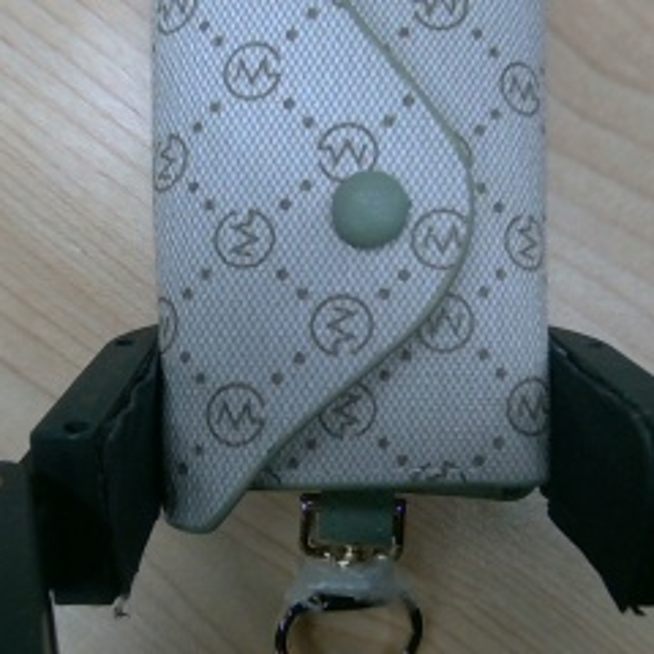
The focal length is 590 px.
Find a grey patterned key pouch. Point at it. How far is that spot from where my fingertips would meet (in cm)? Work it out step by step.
Where the fingertips would meet: at (348, 361), depth ≈ 11.2 cm
Grey patterned key pouch: at (347, 113), depth ≈ 7.3 cm
Forward = object depth - fingertip depth = 7.3 - 11.2 = -3.9 cm
Right of the fingertips ≈ -0.3 cm
Down from the fingertips ≈ -3.3 cm
Straight-line distance = √(forward² + right² + down²) = √((-3.9)² + (-0.3)² + (-3.3)²) = 5.1 cm
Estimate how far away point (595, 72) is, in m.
0.117
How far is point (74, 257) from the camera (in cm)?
11.7
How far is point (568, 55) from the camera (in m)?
0.117
